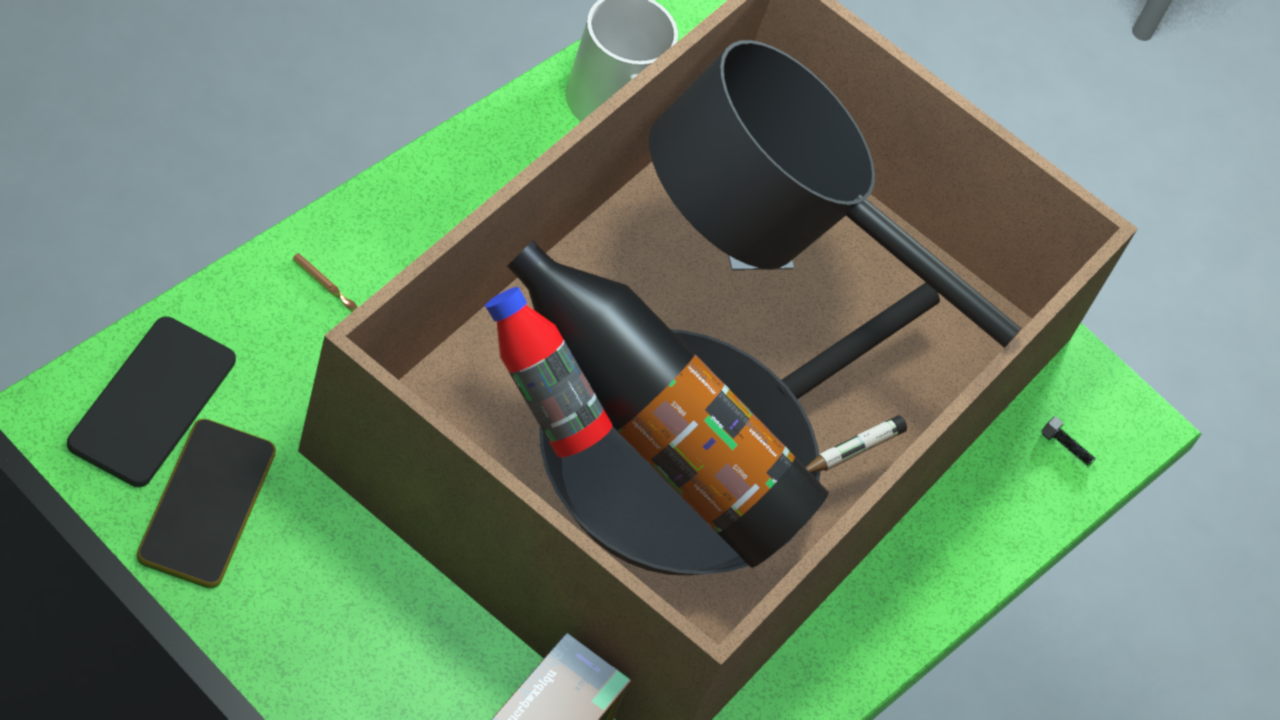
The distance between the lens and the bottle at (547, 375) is 7.3 feet.
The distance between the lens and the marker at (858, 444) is 7.8 feet.
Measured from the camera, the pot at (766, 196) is 7.6 feet away.
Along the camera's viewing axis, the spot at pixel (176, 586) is 7.4 feet out.
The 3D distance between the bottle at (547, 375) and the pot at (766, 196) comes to 0.8 feet.
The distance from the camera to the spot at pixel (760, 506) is 7.4 feet.
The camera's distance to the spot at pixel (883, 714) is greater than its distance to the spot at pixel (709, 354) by 2.2 feet.
